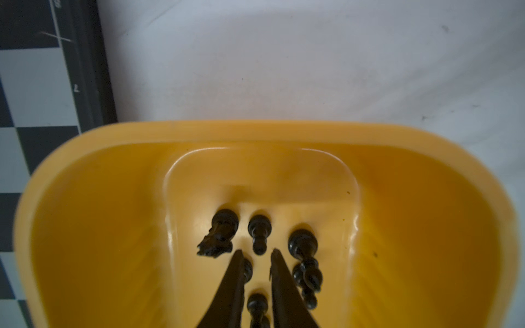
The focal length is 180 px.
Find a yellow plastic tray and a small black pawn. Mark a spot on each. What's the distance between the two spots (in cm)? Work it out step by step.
Yellow plastic tray: at (407, 212), depth ~ 8.8 cm
Small black pawn: at (259, 226), depth ~ 11.8 cm
Difference across the image ~ 7.2 cm
Depth difference = 11.8 - 8.8 = 3.0 cm
Distance = sqrt(difference across the image**2 + depth difference**2) = sqrt(7.2**2 + 3.0**2) = 7.8 cm
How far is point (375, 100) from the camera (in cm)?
10.9
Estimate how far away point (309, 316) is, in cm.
5.7
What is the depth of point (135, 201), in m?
0.11
